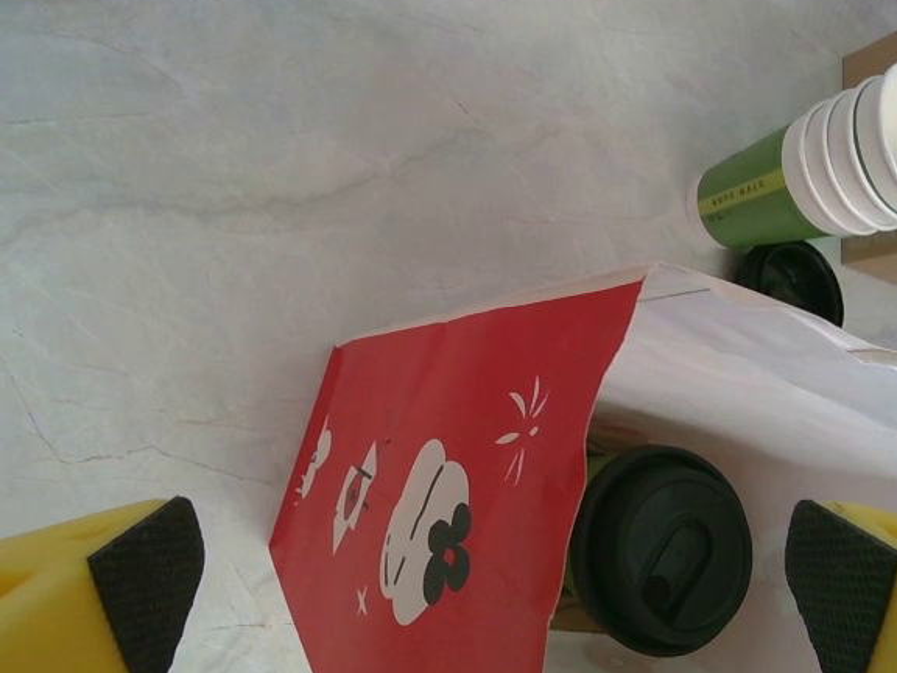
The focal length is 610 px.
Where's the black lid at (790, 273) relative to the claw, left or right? right
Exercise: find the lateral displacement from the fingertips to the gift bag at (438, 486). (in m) 0.013 m left
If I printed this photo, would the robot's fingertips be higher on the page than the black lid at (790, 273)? no
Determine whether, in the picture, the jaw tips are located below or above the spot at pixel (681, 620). above
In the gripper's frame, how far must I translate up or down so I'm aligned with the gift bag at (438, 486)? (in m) 0.028 m down
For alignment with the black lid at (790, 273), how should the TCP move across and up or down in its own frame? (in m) 0.230 m right, 0.111 m down
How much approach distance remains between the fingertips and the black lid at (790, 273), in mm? approximately 359 mm
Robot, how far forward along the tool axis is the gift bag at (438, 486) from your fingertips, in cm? approximately 4.0 cm
